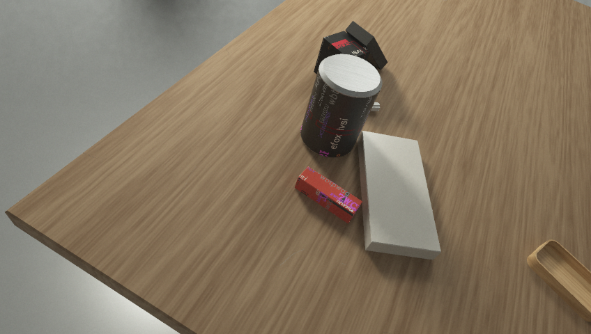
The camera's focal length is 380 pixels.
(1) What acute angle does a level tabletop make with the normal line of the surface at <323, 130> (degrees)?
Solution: 0 degrees
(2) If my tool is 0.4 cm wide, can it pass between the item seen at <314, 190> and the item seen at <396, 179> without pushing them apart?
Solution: Yes
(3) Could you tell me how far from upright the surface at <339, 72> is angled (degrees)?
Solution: 90 degrees
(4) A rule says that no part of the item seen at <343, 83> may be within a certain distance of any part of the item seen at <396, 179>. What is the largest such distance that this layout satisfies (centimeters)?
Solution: 0.6 cm
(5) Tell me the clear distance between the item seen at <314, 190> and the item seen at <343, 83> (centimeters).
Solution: 4.0 cm
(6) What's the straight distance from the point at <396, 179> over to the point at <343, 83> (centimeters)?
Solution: 13.6 cm
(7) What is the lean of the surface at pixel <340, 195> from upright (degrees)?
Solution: 90 degrees
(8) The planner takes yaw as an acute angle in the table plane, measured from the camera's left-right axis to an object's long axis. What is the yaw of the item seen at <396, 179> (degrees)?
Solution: 87 degrees
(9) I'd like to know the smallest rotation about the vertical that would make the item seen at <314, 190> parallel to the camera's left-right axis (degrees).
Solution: 34 degrees
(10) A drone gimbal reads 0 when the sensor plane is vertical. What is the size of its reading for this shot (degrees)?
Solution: 50 degrees
